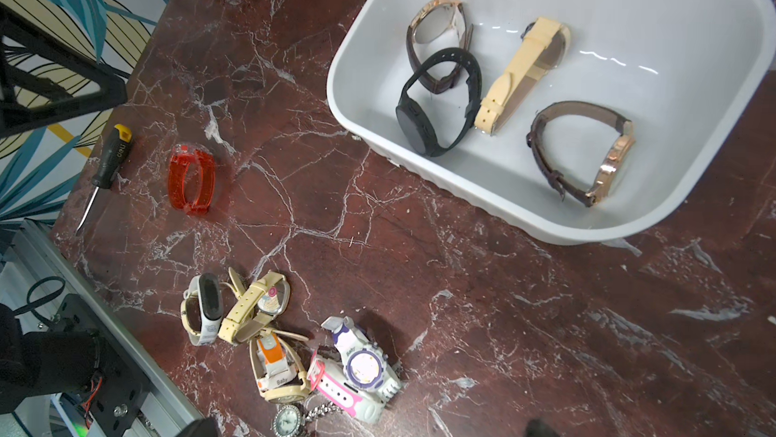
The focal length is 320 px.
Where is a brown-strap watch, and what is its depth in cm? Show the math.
Pixel: (563, 108)
Edge pixels: (532, 125), (617, 169)
Size in the image = sqrt((617 - 532)**2 + (169 - 125)**2) = 96 px
Actual size ~ 6.5 cm
Distance from the camera = focal length * actual size / size in the image = 320 * 6.5 / 96 = 21.7 cm
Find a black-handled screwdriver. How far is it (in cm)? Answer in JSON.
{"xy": [117, 145], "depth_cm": 43.3}
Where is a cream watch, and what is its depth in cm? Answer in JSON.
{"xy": [547, 36], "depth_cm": 22.2}
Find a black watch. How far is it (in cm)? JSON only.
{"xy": [413, 120], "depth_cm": 24.4}
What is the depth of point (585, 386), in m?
0.212
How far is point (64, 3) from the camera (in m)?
0.456
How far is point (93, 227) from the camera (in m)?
0.448
